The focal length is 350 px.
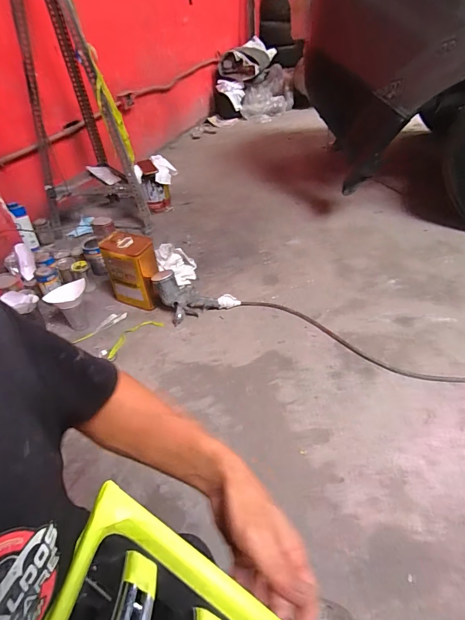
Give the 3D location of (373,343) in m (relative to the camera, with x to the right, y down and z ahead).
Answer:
(0.444, 0.105, 1.093)

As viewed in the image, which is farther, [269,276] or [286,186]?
[286,186]

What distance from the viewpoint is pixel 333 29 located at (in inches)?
56.55

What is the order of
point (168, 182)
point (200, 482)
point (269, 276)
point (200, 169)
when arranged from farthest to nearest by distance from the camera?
1. point (200, 169)
2. point (168, 182)
3. point (269, 276)
4. point (200, 482)

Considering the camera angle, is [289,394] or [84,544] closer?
[84,544]

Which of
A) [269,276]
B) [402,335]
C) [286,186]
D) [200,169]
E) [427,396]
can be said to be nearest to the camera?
[427,396]

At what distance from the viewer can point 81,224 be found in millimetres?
1640

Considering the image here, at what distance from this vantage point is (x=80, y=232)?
5.319 ft

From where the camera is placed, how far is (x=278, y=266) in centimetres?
143.9

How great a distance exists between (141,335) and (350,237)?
0.983 m

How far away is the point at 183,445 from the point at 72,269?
1.111m

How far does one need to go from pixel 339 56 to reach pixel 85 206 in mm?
1425

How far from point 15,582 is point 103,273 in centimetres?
132.3

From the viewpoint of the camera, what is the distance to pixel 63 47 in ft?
4.871

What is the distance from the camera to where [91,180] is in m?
1.669

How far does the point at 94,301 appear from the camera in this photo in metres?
1.298

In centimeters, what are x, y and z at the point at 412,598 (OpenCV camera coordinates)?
(32.8, 52.8, 63.6)

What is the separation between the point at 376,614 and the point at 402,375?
57.2cm

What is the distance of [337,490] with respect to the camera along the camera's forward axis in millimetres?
784

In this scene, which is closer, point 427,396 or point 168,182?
point 427,396

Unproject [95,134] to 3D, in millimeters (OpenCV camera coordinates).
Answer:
(-695, -891, 1767)

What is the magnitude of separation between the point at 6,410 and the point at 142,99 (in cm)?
246.4

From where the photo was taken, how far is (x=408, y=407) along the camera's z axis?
0.925 metres
